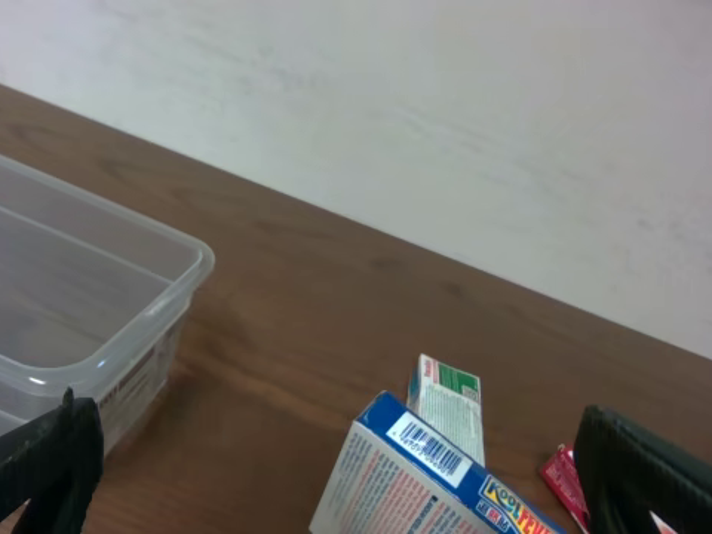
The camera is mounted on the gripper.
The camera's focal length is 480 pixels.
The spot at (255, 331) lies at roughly 381 millimetres from the camera.
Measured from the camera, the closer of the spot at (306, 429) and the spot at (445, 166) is the spot at (306, 429).
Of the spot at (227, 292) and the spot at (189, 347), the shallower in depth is the spot at (189, 347).
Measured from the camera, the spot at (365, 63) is 519 millimetres away.
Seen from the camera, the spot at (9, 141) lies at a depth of 495 millimetres.
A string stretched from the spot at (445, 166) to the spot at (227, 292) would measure 288 millimetres.
